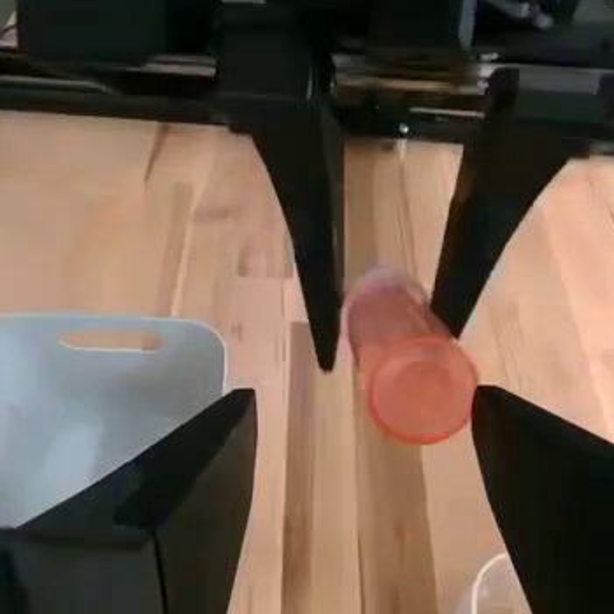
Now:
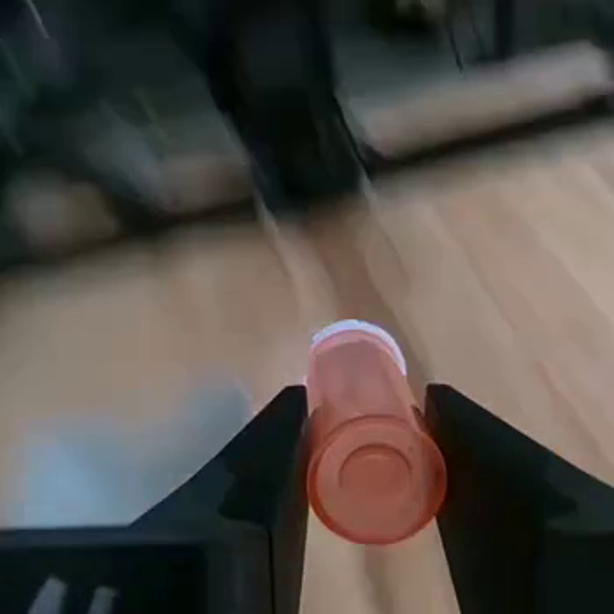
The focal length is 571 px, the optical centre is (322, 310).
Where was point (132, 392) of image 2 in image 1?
[100, 285]
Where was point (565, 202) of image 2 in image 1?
[588, 224]
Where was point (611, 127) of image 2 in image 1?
out of view
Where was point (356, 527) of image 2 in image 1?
moved
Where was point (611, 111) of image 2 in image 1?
out of view
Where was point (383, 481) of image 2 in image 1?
moved
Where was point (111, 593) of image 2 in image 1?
on the gripper
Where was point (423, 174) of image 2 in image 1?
[459, 140]
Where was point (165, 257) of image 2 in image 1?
[167, 138]
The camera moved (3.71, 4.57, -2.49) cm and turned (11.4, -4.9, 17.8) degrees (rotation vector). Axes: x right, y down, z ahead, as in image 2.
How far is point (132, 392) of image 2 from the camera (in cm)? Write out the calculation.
In image 1: (100, 285)
Lens distortion: small
Corrected for the turn = (100, 285) rotated by (-11.4, 4.9, -17.8) degrees = (170, 458)
Shift in y = 458 − 392 = 66 px
Pixels from centre = 458 − 310 = 148 px
Depth = (focal length × move down − pixels from centre × move ahead) ÷ shift = (571 × 4.57 − 148 × (-2.49)) ÷ 66 = (2609.47 − (-368.52)) ÷ 66 = 2977.99 ÷ 66 = 45.1 cm
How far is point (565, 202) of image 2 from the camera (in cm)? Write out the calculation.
In image 1: (588, 224)
Lens distortion: small
Corrected for the turn = (588, 224) rotated by (-11.4, 4.9, -17.8) degrees = (619, 249)
Shift in x = 619 − 565 = 54 px
Pixels from centre = 619 − 322 = 297 px
Depth = (focal length × move right − pixels from centre × move ahead) ÷ shift = (571 × 3.71 − 297 × (-2.49)) ÷ 54 = (2118.41 − (-739.53)) ÷ 54 = 2857.94 ÷ 54 = 52.9 cm
